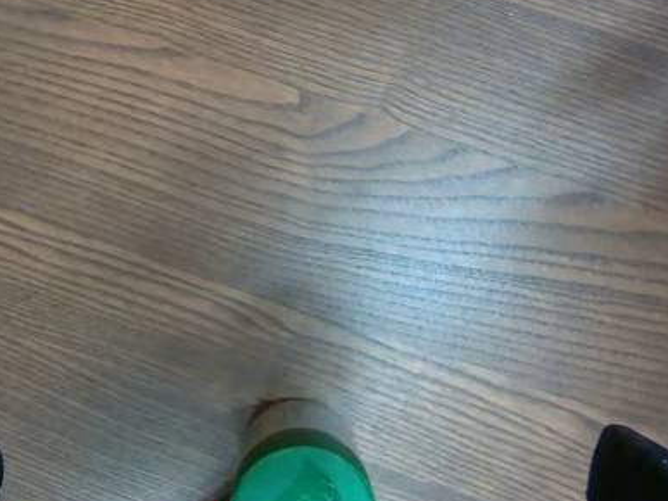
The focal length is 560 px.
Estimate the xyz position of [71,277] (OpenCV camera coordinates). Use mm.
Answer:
(-155, 16, 315)

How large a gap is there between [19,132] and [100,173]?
0.180 feet

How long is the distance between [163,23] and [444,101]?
0.563 feet

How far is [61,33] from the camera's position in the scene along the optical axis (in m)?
0.317

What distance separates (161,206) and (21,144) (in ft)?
0.301

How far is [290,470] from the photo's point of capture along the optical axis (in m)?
0.241

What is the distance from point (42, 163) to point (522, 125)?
283 millimetres

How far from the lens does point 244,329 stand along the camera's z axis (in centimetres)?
32.4

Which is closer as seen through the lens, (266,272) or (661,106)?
(266,272)

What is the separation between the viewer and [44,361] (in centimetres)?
31.2

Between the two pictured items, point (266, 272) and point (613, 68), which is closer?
point (266, 272)

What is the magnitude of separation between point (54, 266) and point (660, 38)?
1.245 ft

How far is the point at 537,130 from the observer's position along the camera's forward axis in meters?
0.342

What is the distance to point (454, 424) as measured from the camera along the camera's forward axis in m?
0.334

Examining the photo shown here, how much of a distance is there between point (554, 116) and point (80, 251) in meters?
0.289

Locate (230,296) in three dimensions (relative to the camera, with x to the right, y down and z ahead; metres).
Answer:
(-0.061, 0.027, 0.323)

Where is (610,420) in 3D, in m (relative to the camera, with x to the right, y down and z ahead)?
(0.159, 0.099, 0.343)

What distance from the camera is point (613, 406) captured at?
1.125ft

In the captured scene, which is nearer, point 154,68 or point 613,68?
point 154,68

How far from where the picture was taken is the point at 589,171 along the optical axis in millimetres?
345

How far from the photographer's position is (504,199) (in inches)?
13.37
